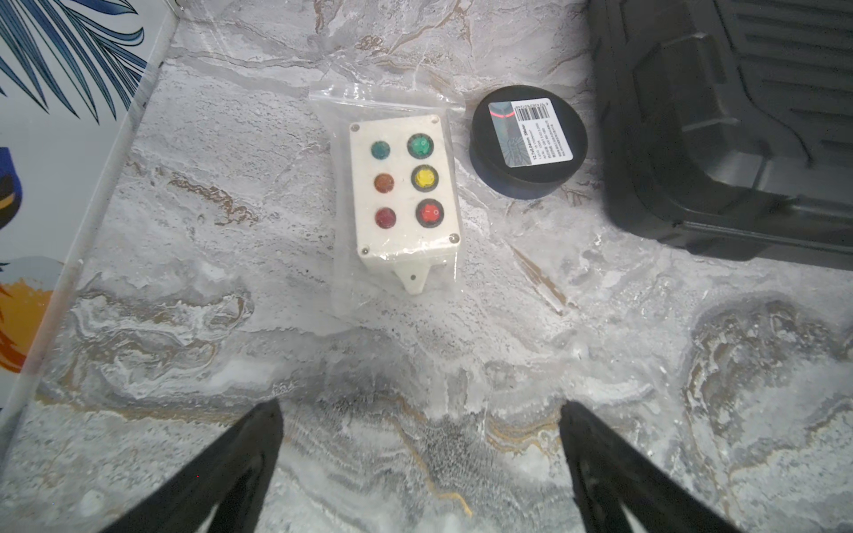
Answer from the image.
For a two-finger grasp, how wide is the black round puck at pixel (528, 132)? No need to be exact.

roughly 0.08 m

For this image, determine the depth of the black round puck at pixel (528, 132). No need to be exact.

Close to 0.21 m.

